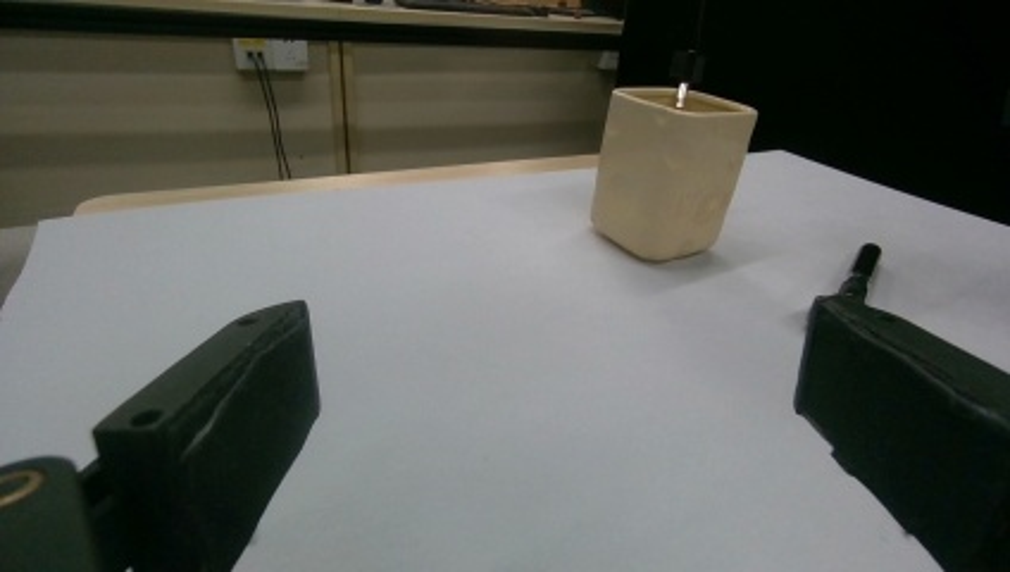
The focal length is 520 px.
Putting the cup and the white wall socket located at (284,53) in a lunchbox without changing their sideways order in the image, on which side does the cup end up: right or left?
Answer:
right
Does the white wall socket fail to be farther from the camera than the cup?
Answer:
no
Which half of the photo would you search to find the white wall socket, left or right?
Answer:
left
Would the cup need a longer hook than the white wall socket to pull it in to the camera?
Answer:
no
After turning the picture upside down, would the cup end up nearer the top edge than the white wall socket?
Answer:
yes
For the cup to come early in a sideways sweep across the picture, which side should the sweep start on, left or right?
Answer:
right
